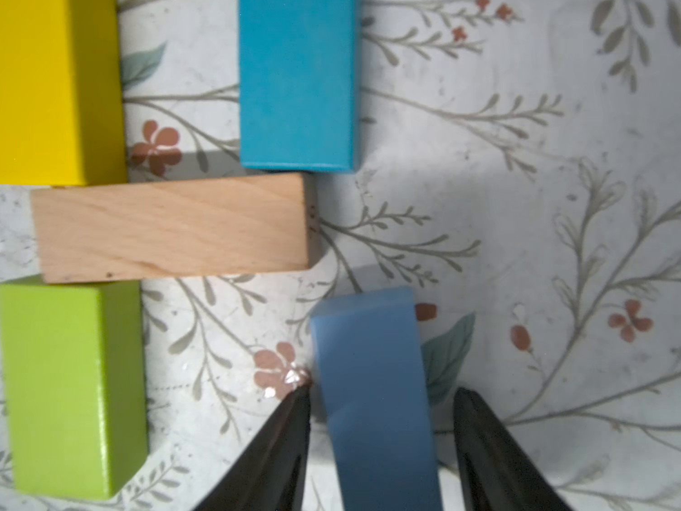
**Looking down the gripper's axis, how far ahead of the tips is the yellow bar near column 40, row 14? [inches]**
1.1 inches.

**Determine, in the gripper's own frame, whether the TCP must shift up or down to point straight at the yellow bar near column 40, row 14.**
Up.

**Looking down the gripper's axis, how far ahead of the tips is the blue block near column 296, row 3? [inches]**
1.1 inches.

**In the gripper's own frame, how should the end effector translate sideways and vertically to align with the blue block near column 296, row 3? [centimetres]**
Left 2.2 centimetres, up 10.2 centimetres.

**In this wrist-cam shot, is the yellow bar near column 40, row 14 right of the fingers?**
Nope.

